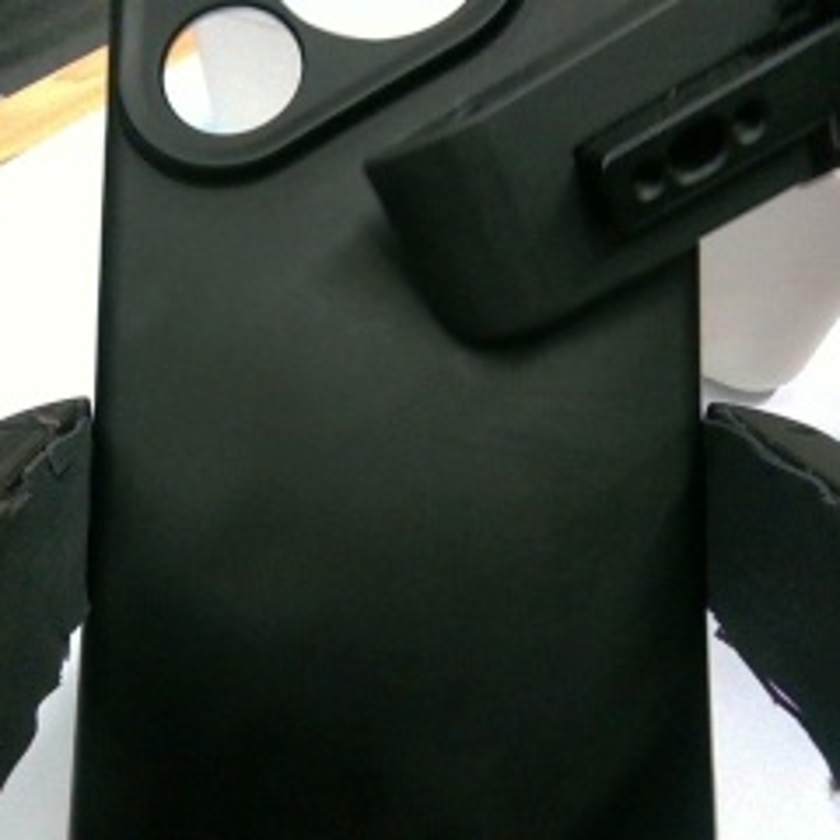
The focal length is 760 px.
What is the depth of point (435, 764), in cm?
8.7
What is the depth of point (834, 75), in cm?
7.2
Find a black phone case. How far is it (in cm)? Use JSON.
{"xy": [390, 656], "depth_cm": 8.9}
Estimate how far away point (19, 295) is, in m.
0.334
